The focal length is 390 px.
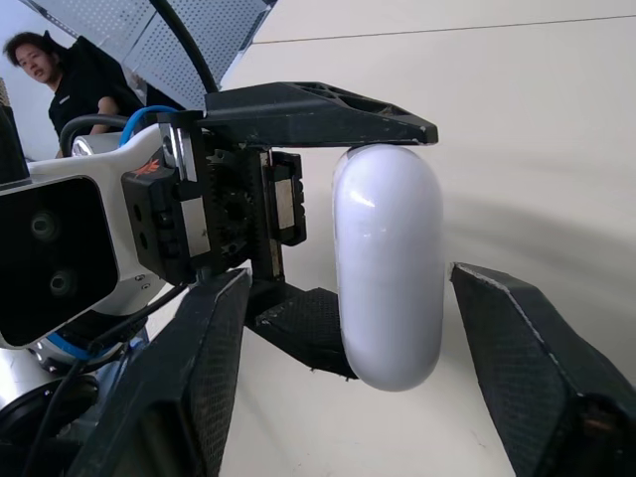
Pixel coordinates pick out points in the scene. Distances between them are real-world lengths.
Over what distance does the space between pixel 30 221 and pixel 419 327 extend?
108 millimetres

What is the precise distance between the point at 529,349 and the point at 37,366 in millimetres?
310

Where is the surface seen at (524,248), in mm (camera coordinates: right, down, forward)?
(98, 4, 186)

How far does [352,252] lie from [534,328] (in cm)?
3.6

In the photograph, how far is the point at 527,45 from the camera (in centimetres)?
24.2

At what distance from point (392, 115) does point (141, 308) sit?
0.659 feet

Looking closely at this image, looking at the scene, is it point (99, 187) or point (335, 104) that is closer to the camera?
point (335, 104)

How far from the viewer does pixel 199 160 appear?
12.3 centimetres

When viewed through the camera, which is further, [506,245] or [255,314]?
[506,245]

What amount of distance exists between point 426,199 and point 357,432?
0.166 m

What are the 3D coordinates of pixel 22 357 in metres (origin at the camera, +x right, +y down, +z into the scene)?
(-0.206, 0.080, 0.265)

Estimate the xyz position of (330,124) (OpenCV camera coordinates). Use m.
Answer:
(0.002, -0.028, 0.093)

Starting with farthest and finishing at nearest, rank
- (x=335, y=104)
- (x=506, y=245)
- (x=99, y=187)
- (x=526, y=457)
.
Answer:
(x=506, y=245), (x=99, y=187), (x=335, y=104), (x=526, y=457)

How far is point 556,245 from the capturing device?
177 millimetres

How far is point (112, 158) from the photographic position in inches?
5.30

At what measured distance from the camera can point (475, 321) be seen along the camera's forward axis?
0.297ft

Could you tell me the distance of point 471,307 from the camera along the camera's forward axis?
0.092 m

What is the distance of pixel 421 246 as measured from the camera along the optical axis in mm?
75

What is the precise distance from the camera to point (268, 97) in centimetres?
11.0

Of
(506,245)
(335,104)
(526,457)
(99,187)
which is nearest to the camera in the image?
(526,457)

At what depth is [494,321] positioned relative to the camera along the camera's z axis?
8.1 centimetres

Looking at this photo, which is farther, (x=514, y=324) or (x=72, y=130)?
(x=72, y=130)

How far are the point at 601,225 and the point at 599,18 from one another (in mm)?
132
